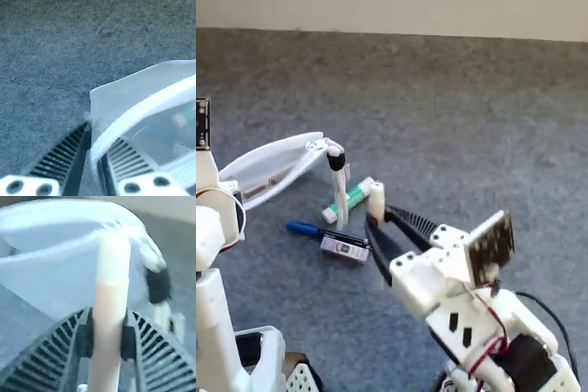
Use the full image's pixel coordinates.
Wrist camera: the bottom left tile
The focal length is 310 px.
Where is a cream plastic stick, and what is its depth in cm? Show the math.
Pixel: (111, 270)
Edges: (94, 327), (121, 330)
Span in the image = √((121 - 94)² + (330 - 327)²) = 27 px
Physical span ≈ 1.1 cm
Depth = focal length × physical span / span in the image = 310 × 1.1 / 27 = 12.6 cm
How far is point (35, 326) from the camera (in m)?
0.410
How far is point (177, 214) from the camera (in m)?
0.601
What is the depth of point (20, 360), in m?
0.094
